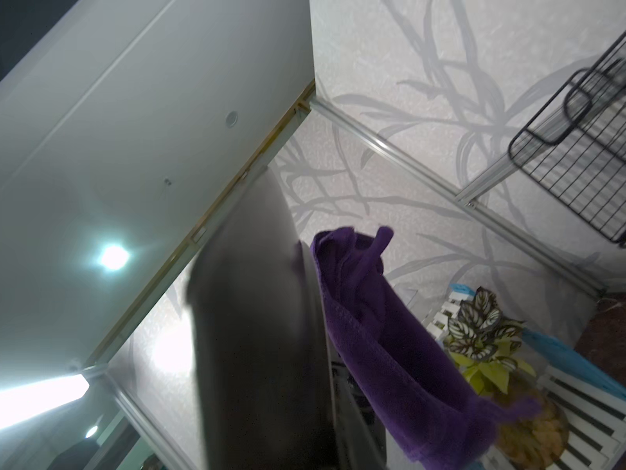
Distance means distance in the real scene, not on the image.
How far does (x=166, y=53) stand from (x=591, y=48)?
177.9 cm

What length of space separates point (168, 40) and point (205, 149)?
0.787 m

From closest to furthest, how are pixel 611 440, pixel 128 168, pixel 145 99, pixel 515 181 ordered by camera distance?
pixel 611 440
pixel 515 181
pixel 145 99
pixel 128 168

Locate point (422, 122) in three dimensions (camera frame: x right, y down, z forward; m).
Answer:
(0.276, -0.263, 0.672)

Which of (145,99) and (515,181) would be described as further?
(145,99)

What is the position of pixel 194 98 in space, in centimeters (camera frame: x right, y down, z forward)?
(-80.8, -86.7, 178.8)

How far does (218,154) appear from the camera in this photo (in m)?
2.308

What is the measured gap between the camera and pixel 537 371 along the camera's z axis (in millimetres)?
649

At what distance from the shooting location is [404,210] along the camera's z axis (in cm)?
81.1

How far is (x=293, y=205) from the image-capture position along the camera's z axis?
848 millimetres

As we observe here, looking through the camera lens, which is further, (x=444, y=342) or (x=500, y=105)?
(x=444, y=342)

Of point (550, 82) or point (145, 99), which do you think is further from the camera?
point (145, 99)

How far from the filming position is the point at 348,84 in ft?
2.420

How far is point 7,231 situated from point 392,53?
1948mm

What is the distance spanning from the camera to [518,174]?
1.991 feet

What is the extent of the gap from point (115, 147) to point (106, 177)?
7.55 inches

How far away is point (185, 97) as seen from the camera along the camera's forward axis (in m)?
1.721

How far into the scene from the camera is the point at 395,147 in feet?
2.689

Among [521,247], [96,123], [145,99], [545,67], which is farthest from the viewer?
[145,99]

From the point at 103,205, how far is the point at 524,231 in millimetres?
2177

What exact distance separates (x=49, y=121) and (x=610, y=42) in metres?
1.873

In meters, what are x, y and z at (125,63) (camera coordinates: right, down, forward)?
(-0.965, -0.822, 1.341)

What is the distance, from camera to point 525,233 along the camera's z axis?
2.408 ft
